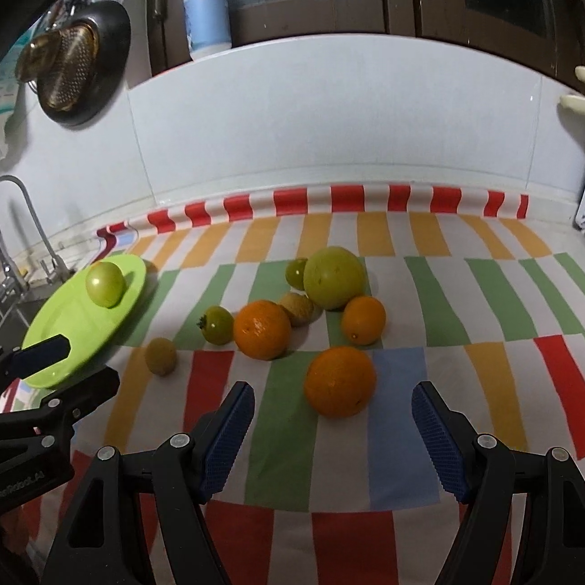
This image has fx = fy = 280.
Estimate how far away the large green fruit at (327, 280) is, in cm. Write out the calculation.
Actual span: about 4.7 cm
Opposite edges: (306, 293), (360, 261)
Span in the image = sqrt((360 - 306)^2 + (293 - 261)^2) = 63 px
Depth = focal length * actual span / span in the image = 280 * 4.7 / 63 = 20.9 cm
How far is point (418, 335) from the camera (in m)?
0.202
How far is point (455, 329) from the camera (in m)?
0.204
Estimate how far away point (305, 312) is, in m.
0.205
